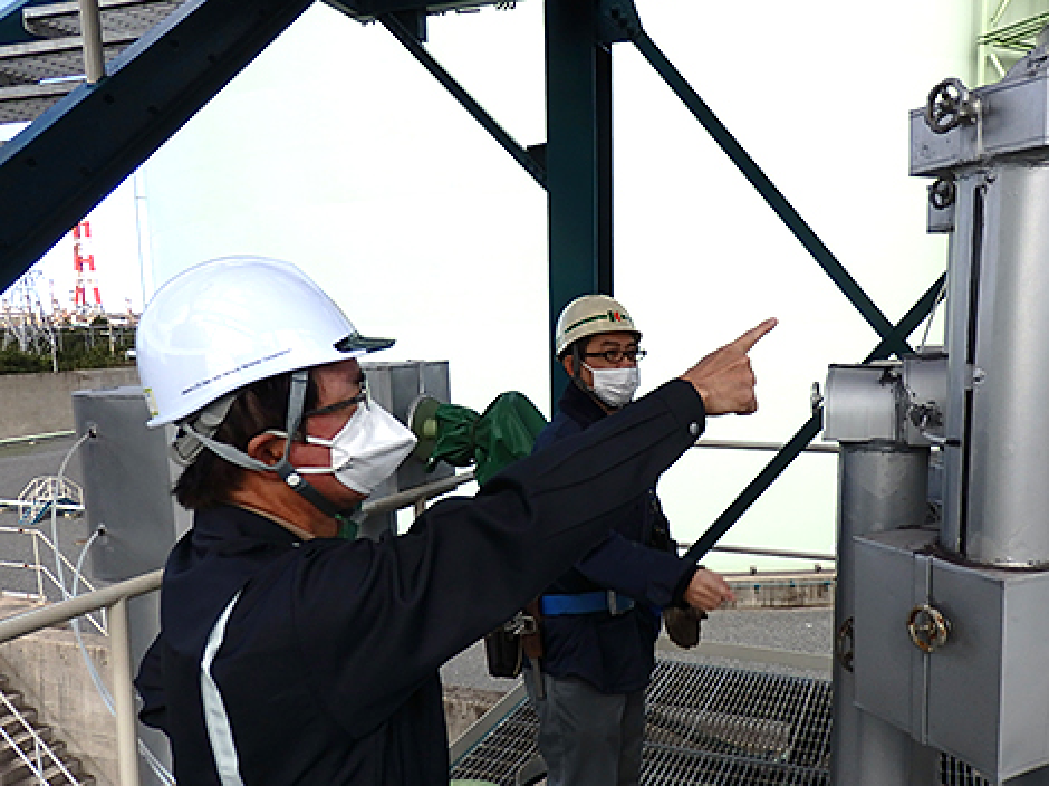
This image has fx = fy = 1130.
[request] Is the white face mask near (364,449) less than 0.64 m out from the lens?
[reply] no
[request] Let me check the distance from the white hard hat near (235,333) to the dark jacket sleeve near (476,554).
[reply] It comes to 0.42 m.
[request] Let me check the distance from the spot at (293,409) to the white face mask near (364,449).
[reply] It's about 0.10 m.
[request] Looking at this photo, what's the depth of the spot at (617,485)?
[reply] Roughly 1.33 m from the viewpoint.
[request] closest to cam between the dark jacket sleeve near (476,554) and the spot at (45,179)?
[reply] The dark jacket sleeve near (476,554) is nearer the lens.
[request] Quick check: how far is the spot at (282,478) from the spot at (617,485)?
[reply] 0.42 m
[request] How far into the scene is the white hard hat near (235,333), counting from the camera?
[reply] It's about 1.38 m away.
